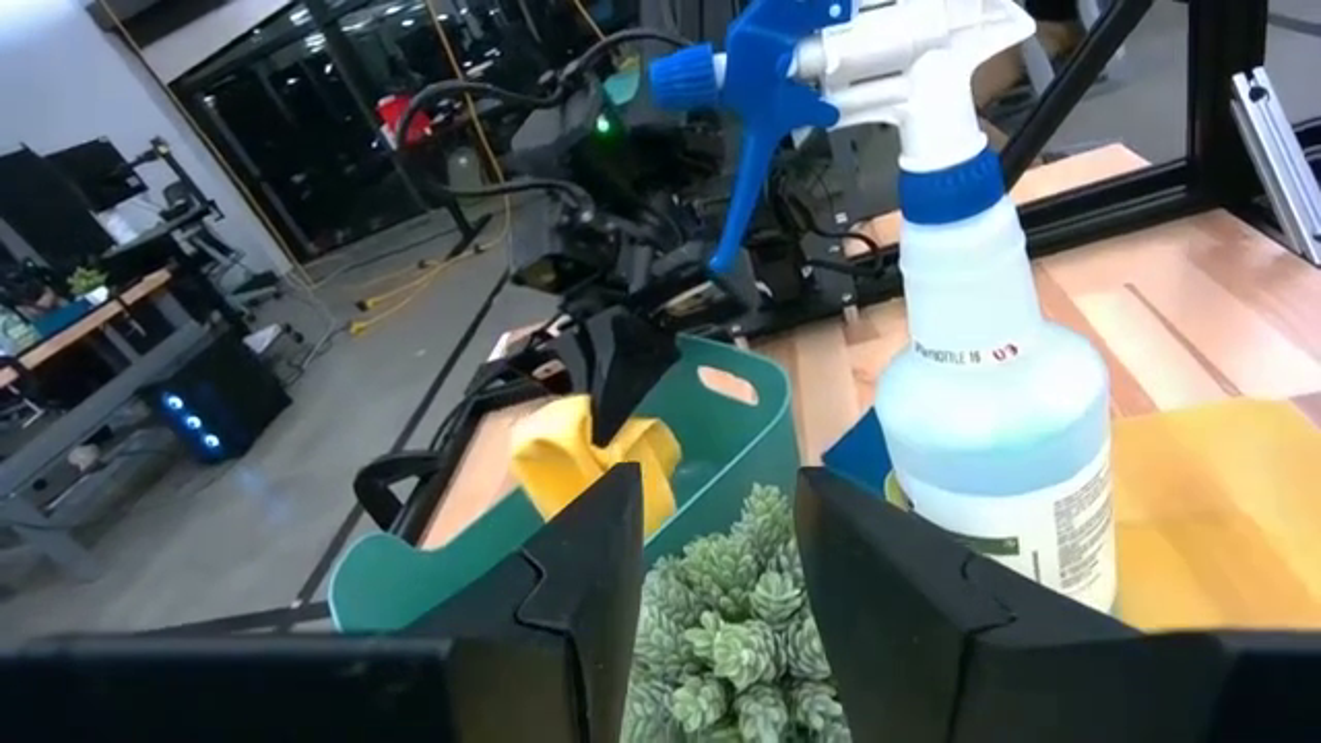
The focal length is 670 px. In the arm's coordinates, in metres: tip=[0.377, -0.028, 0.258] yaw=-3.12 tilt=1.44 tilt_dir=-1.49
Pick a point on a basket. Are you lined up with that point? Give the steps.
Basket: pixel (723, 395)
Spot straight below the gripper: below the image
Offset right in the image ≈ -0.035 m
Offset up in the image ≈ 0.321 m
Image right, in the arm's axes = (cos(yaw), sin(yaw)) = (cos(-3.12), sin(-3.12)) = (-1.000, -0.022)
Image up, in the arm's axes = (-sin(yaw), cos(yaw)) = (0.022, -1.000)
Move = offset right · image right + offset up · image up = -0.035 · (-1.000, -0.022) + 0.321 · (0.022, -1.000) = (0.042, -0.320) m
Target = tip + move = (0.377, -0.028) + (0.042, -0.320) = (0.419, -0.348) m
Distance to move = √(0.042² + (-0.320)²) = 0.323 m
Lined up (within 0.02 m)? 0.323 ≥ 0.02, so no
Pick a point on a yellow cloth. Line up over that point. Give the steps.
Yellow cloth: pixel (562, 463)
Spot straight below the gripper: below the image
Offset right in the image ≈ -0.127 m
Offset up in the image ≈ 0.235 m
Image right, in the arm's axes = (cos(yaw), sin(yaw)) = (cos(-3.12), sin(-3.12)) = (-1.000, -0.022)
Image up, in the arm's axes = (-sin(yaw), cos(yaw)) = (0.022, -1.000)
Move = offset right · image right + offset up · image up = -0.127 · (-1.000, -0.022) + 0.235 · (0.022, -1.000) = (0.132, -0.232) m
Target = tip + move = (0.377, -0.028) + (0.132, -0.232) = (0.509, -0.260) m
Distance to move = √(0.132² + (-0.232)²) = 0.267 m
Lined up to begin with (within 0.02 m)? 0.267 ≥ 0.02, so no
